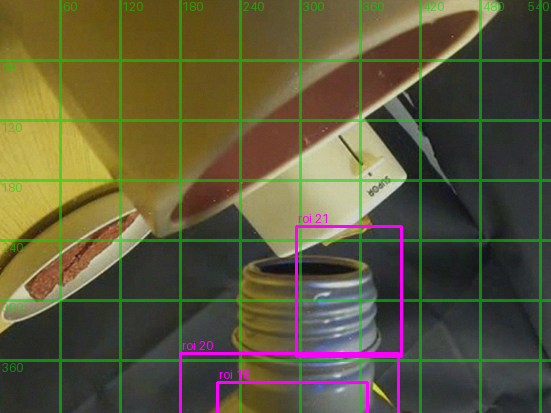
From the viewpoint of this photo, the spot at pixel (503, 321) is 1012mm away.
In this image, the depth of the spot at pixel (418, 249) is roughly 928mm.
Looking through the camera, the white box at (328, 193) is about 411mm away.
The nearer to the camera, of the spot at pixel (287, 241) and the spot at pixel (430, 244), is the spot at pixel (287, 241).
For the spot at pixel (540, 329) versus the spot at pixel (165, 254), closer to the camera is the spot at pixel (165, 254).
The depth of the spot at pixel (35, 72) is 138mm.
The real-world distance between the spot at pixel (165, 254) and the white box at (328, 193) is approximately 363mm.
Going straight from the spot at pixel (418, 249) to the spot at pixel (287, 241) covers 542mm.
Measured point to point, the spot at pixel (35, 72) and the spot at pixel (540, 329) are 1377mm apart.
